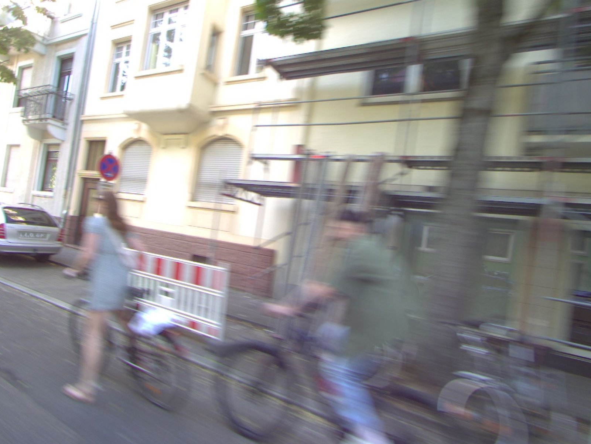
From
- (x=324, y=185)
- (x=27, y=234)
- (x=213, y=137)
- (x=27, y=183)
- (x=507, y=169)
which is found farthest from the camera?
(x=27, y=183)

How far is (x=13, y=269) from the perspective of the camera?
312 inches

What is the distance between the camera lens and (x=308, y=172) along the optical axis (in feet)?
20.1

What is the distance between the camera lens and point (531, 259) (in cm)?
621

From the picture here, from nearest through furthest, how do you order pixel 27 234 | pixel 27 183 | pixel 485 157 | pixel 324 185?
pixel 485 157 → pixel 324 185 → pixel 27 234 → pixel 27 183

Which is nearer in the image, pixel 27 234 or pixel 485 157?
pixel 485 157

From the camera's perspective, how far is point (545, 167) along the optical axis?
5.63 meters

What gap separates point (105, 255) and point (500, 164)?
5.69 m

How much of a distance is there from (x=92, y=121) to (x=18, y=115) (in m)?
5.64

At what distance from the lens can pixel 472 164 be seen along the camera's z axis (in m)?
4.07

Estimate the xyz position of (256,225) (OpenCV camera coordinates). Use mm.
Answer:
(-954, 96, 8823)

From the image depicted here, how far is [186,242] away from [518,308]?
7.59 m

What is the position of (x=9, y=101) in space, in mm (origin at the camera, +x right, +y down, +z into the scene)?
(-12713, -5134, 15675)

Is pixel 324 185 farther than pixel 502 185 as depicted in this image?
No

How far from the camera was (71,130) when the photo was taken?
42.9 feet

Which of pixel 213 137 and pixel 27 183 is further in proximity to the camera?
pixel 27 183

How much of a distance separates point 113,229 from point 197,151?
7.34 meters

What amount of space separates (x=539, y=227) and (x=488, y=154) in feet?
9.56

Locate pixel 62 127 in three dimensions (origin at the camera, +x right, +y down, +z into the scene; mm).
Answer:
(-8634, -3360, 13141)

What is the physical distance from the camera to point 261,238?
8700mm

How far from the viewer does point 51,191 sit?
45.0 ft

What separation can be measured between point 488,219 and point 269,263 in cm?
451

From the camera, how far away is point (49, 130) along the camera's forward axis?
1281cm
